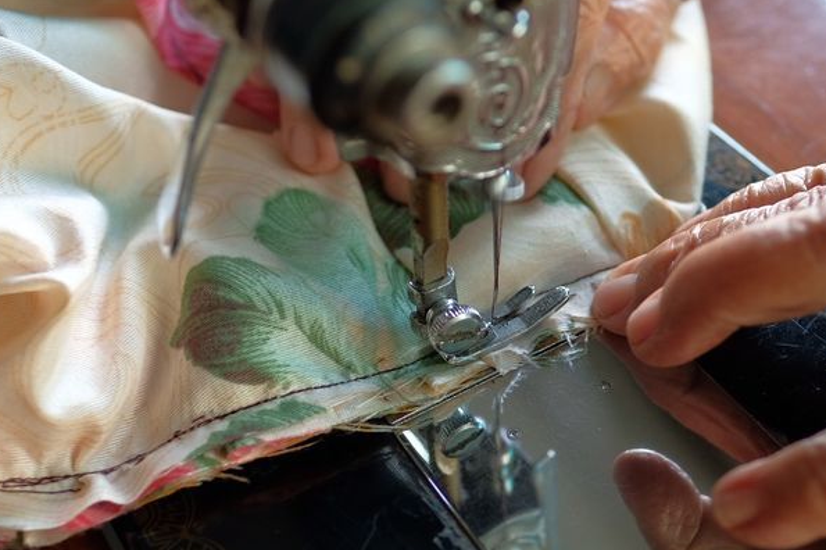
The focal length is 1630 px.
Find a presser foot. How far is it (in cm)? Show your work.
Pixel: (474, 325)
Endpoints: (419, 329), (569, 295)
Apparent span = √((569 − 419)² + (329 − 295)²) = 154 px
True span ≈ 3.1 cm
Depth = focal length × true span / apparent span = 1630 × 3.1 / 154 = 32.8 cm
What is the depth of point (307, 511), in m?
0.305
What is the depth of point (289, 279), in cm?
32.3
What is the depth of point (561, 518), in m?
0.303
